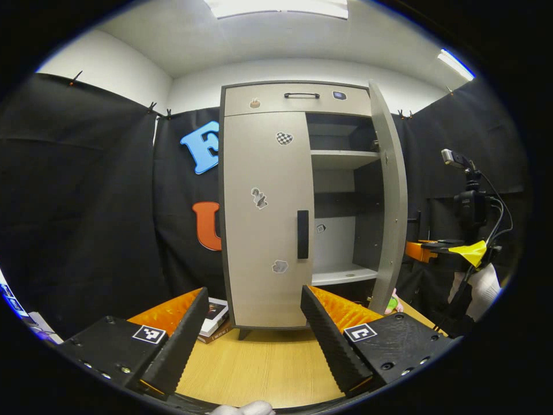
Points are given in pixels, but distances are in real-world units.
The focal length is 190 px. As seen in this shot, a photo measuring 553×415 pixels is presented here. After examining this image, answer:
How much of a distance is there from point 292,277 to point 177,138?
102.7 cm

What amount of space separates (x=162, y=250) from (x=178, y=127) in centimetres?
85.4

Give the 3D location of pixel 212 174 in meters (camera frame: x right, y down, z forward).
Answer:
(-0.339, -0.205, 0.934)

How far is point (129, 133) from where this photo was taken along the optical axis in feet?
2.157

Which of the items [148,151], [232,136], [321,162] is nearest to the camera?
[232,136]

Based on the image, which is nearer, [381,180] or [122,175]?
[381,180]

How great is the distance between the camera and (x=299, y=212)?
470 mm

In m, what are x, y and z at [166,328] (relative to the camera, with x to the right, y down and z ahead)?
(-0.061, 0.080, 0.070)

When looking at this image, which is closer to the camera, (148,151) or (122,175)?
(122,175)

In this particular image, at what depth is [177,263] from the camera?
922 mm

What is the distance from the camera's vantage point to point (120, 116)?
567 mm

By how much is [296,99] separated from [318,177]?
14.71 inches

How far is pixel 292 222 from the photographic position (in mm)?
499

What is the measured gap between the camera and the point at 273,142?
1.602ft

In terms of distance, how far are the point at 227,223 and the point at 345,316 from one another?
1.431 ft

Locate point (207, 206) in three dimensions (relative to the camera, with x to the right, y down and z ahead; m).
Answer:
(-0.370, -0.006, 0.934)

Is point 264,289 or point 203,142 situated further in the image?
point 203,142

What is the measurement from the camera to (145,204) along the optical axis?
2.638ft

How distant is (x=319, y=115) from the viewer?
1.686 ft

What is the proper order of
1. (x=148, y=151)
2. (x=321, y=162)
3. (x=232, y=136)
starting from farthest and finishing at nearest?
1. (x=148, y=151)
2. (x=321, y=162)
3. (x=232, y=136)

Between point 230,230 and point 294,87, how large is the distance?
556 mm

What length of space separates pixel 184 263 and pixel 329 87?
1.186m

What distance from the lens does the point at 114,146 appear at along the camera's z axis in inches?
22.98
